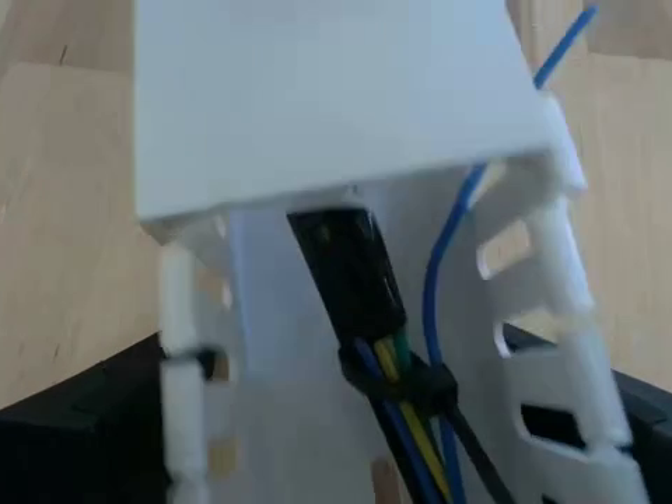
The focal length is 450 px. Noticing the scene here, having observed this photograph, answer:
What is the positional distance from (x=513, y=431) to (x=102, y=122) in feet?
0.439

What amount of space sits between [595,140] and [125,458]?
149mm

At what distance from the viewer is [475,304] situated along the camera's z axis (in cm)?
10.0

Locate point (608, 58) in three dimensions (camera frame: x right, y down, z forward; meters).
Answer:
(0.086, -0.062, 0.151)

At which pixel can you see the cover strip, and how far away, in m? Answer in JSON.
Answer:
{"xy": [325, 97], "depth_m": 0.066}

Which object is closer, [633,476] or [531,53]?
[633,476]

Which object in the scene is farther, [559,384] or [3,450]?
[559,384]

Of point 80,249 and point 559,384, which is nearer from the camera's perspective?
point 559,384

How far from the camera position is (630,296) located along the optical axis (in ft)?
0.426

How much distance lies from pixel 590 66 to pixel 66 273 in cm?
17.0

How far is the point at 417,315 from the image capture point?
11.3 cm

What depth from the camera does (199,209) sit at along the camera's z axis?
62 mm

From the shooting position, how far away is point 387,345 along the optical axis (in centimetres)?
8.5

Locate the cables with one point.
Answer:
(391,374)

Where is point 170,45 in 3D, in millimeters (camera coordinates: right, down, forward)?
(-25, -32, 68)

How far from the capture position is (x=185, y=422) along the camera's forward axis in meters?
0.067

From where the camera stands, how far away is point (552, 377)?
0.254 ft

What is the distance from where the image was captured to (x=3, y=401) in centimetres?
10.7

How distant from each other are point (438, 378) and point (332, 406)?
0.032 metres
